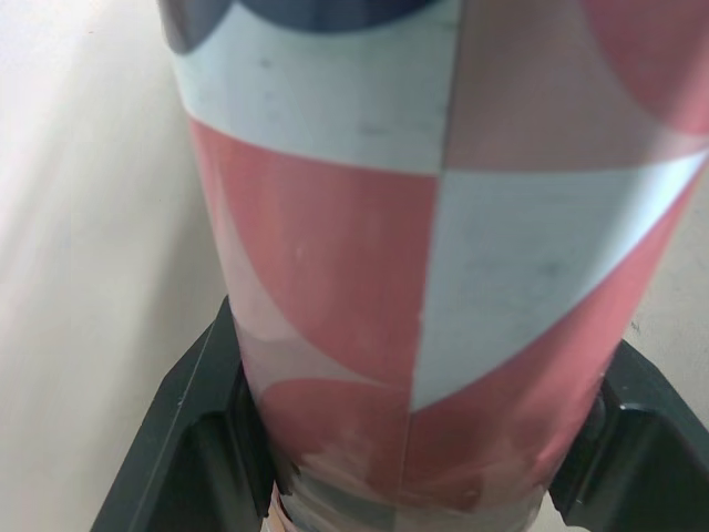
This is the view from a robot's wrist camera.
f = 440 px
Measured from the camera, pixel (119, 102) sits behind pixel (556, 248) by 12.8 cm.
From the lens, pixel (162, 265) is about 14.4 cm away.
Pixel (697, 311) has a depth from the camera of 11.1 cm.
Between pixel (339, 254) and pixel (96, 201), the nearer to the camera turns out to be pixel (339, 254).
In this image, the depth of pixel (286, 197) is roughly 4.9 cm.
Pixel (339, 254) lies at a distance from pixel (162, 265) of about 11.3 cm.
